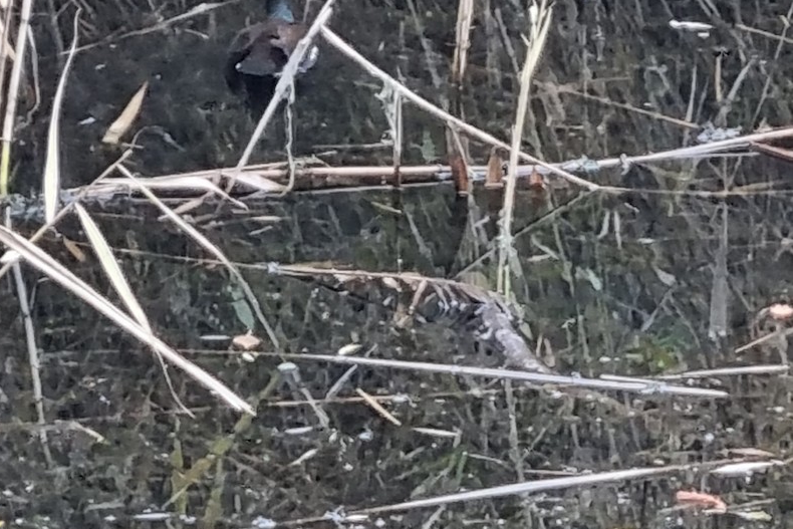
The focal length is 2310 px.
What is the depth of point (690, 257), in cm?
472.4
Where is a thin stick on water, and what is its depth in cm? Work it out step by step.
Pixel: (448, 113)
Opposite edges: (324, 38), (595, 190)
Size in pixels = √((595 − 324)² + (190 − 38)²) = 311 px
True size ≈ 64.6 cm
Distance = focal length × true size / size in pixels = 2310 × 64.6 / 311 = 479.8 cm
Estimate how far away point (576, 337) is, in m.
4.53
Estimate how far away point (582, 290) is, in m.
4.66
